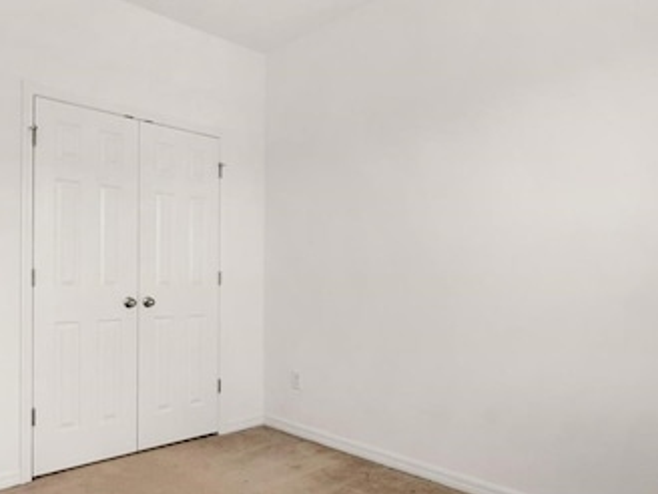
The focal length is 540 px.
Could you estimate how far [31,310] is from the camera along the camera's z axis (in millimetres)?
2769

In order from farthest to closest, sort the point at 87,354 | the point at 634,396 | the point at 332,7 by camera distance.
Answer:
the point at 332,7, the point at 87,354, the point at 634,396

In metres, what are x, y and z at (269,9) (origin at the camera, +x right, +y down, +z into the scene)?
(-0.41, -1.51, 3.54)

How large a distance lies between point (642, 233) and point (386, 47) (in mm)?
1793

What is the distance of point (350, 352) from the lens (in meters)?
3.54

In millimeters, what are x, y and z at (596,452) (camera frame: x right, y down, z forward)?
(1178, 936, 2561)

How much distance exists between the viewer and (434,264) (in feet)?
10.4

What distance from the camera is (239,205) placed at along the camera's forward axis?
3980 millimetres

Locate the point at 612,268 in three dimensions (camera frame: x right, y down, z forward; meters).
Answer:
(1.22, 0.11, 2.58)

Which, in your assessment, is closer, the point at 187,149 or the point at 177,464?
the point at 177,464

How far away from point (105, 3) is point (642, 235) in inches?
122

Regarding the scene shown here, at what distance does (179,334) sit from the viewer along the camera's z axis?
140 inches

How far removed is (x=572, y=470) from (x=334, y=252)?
1815 mm

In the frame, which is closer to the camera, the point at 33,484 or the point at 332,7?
the point at 33,484

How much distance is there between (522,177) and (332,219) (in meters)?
1.25

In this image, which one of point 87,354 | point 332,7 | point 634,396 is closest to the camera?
point 634,396

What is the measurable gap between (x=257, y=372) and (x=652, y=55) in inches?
118

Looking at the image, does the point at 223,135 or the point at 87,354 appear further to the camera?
the point at 223,135

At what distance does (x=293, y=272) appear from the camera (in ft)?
12.9

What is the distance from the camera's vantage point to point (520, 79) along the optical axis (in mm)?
2893

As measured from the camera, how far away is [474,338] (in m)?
2.98

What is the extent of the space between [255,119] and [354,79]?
0.88m

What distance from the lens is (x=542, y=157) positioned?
2799 mm
